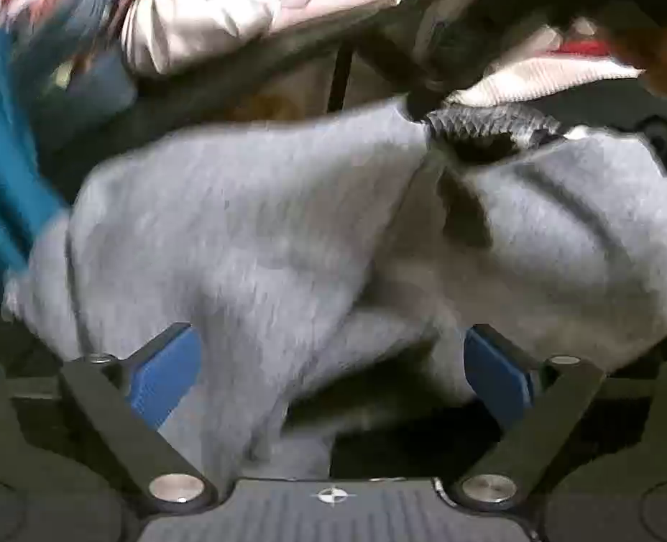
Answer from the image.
distance camera the grey sweater at (328, 225)
Answer in mm.
I'd estimate 220 mm.
How much distance separates the camera from pixel (233, 321) (mm)?
I'd say 204 mm.
If you stretched a string from pixel (447, 343) straight to pixel (95, 187), how long would it be (mm)?
Straight line: 233 mm.
